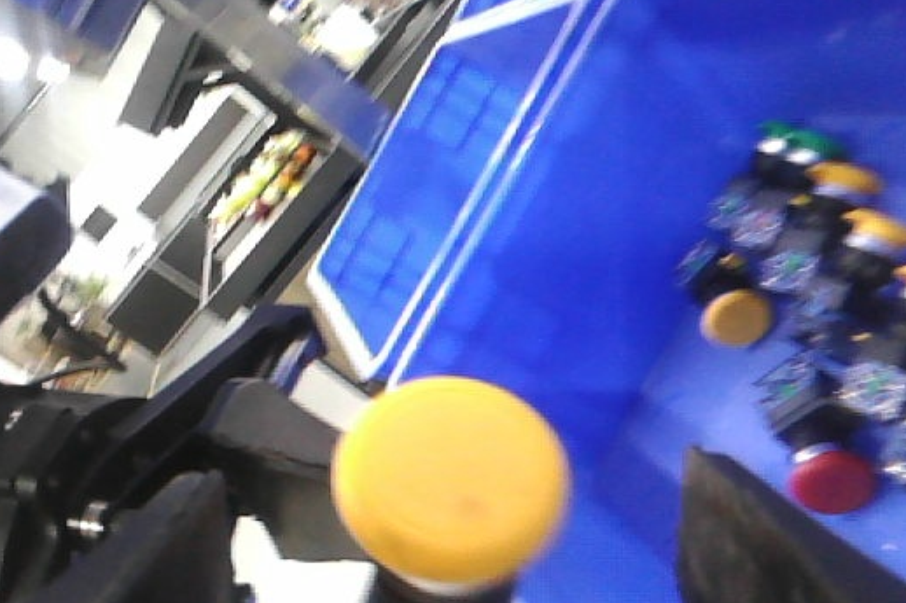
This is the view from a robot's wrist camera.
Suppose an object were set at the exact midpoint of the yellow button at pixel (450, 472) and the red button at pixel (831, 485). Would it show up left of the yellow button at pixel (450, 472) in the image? No
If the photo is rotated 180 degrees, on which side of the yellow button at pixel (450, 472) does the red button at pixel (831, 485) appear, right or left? Left
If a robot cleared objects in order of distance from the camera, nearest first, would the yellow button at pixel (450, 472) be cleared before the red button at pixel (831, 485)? Yes
